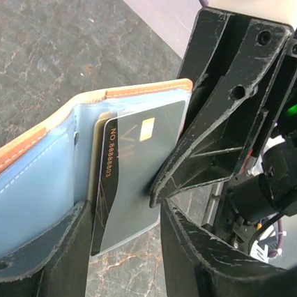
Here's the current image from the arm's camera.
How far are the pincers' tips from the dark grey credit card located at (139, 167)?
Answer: 2.1 cm
